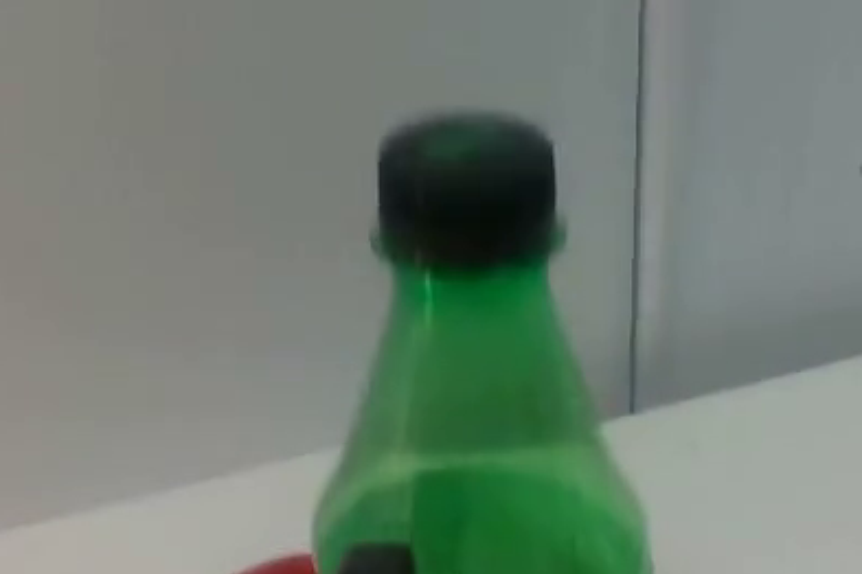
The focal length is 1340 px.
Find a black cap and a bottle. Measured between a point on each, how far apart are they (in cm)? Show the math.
Black cap: at (468, 180), depth ≈ 21.1 cm
Bottle: at (477, 461), depth ≈ 23.8 cm
Gap in the image plane ≈ 4.8 cm
Depth gap = 23.8 - 21.1 = 2.7 cm
Straight-line distance = √(gap in the image plane² + depth gap²) = √(4.8² + 2.7²) = 5.5 cm
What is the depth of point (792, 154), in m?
0.57
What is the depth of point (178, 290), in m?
0.50
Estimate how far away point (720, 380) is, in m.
0.62
